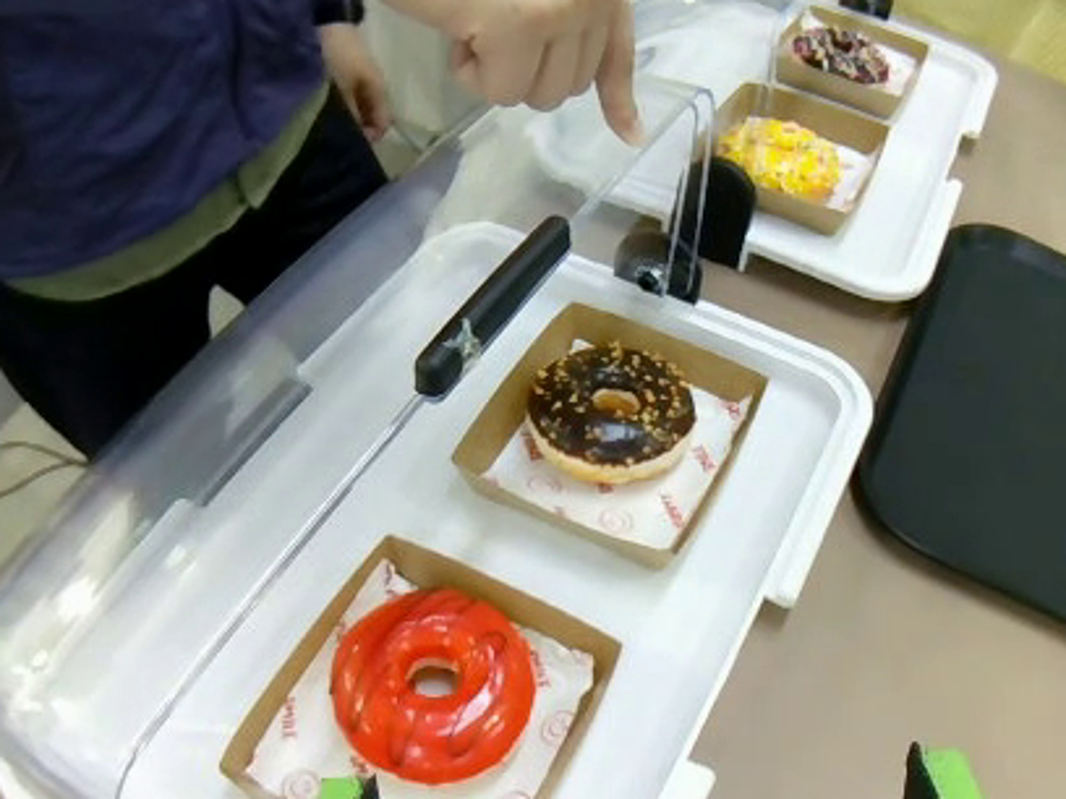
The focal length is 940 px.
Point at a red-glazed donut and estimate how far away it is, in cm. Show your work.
Pixel: (435, 740)
Endpoints: (333, 688), (534, 688)
Apparent span = 534 - 333 = 201 px
Physical span ~ 9.1 cm
Depth = focal length * physical span / apparent span = 940 * 9.1 / 201 = 42.6 cm
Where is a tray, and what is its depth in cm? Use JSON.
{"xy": [1051, 447], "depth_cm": 57.2}
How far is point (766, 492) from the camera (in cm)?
52.7
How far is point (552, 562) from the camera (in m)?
0.49
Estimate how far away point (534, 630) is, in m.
0.46
